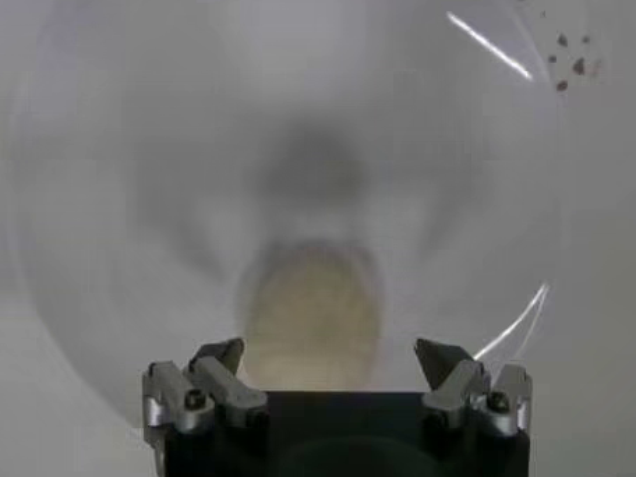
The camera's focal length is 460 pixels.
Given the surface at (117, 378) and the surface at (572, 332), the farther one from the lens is the surface at (572, 332).
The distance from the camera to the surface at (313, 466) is 5.0 inches.
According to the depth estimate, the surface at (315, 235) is 11.0 inches from the camera.
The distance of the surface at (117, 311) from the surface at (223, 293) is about 2.4 inches.
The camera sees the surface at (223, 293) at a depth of 10.7 inches.
